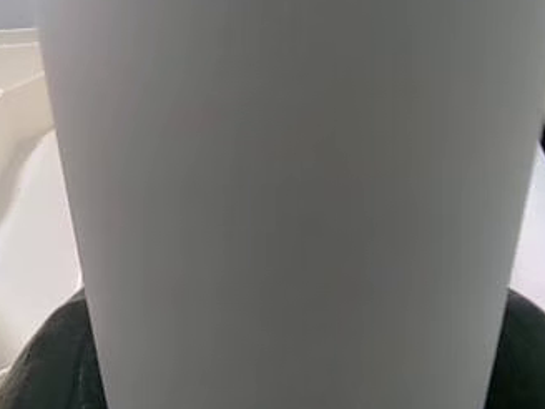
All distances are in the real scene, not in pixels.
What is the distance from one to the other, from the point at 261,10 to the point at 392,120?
1.4cm

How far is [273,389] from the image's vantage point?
0.053 metres

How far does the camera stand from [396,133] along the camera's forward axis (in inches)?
2.25

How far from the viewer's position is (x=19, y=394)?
0.190 feet

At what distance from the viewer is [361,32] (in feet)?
0.181

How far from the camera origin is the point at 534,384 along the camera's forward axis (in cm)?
6.3

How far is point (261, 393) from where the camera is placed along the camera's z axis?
0.174 ft

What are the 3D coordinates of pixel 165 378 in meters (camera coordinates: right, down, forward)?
(-0.009, 0.015, 0.055)

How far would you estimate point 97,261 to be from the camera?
2.19 inches

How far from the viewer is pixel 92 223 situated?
0.055 m

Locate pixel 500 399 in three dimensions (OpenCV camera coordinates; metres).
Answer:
(0.021, 0.018, 0.063)

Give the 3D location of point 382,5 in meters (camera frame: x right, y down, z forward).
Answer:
(0.009, -0.016, 0.055)

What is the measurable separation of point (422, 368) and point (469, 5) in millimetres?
29

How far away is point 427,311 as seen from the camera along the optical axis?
0.176ft
